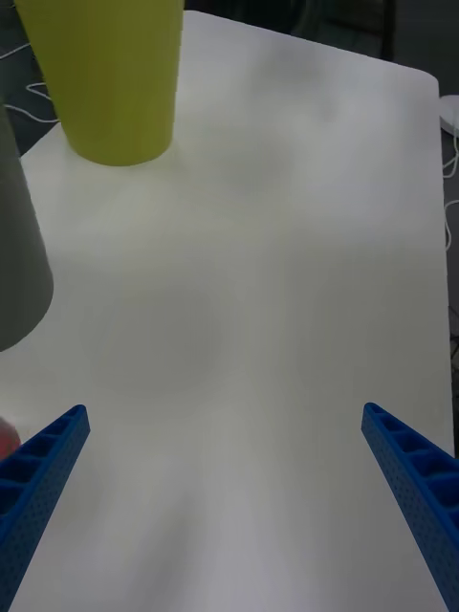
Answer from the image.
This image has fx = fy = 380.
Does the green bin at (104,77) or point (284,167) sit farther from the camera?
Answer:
point (284,167)
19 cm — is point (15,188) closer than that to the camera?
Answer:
No
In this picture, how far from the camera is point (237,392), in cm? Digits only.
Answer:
37.1
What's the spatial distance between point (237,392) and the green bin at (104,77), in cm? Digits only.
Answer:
38.2
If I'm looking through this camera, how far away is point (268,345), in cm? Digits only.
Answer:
40.4
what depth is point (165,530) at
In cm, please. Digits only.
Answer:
29.9
